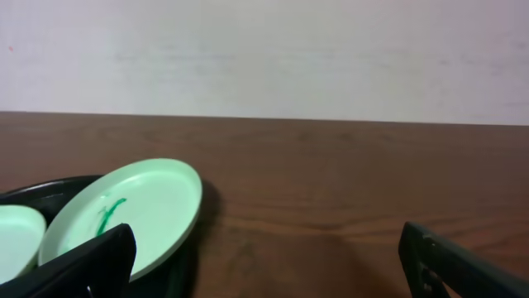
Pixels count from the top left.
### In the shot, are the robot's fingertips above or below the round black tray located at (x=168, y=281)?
Above.

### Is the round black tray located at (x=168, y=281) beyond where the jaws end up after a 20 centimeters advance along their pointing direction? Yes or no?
No.

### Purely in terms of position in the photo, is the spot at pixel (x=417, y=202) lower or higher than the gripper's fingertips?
Higher.

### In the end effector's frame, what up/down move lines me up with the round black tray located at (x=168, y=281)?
Down: 16.1 centimeters.

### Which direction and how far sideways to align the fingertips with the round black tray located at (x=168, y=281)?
Left: 9.4 centimeters.

